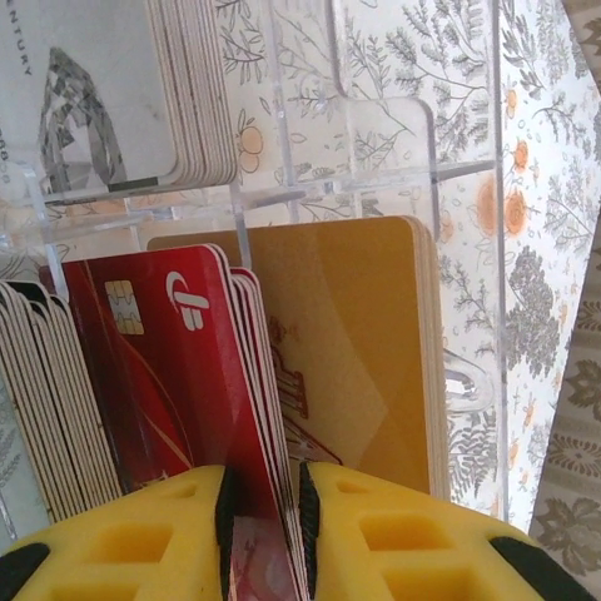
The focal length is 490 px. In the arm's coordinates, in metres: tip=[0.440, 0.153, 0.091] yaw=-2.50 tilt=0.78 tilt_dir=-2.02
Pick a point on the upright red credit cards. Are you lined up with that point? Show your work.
Upright red credit cards: at (158, 363)
Where the gripper would land if lowered straight down: (267, 486)
Offset right in the image ≈ -0.016 m
Offset up in the image ≈ 0.024 m
Image right, in the arm's axes = (cos(yaw), sin(yaw)) = (cos(-2.50), sin(-2.50)) = (-0.801, -0.598)
Image up, in the arm's axes = (-sin(yaw), cos(yaw)) = (0.598, -0.801)
Move = offset right * image right + offset up * image up = -0.016 * (-0.801, -0.598) + 0.024 * (0.598, -0.801) = (0.027, -0.010) m
Goal = tip + move = (0.440, 0.153) + (0.027, -0.010) = (0.467, 0.143) m
Distance to move = sqrt(0.027^2 + (-0.010)^2) = 0.029 m
Lined up (within 0.02 m)? 0.029 >= 0.02, so no
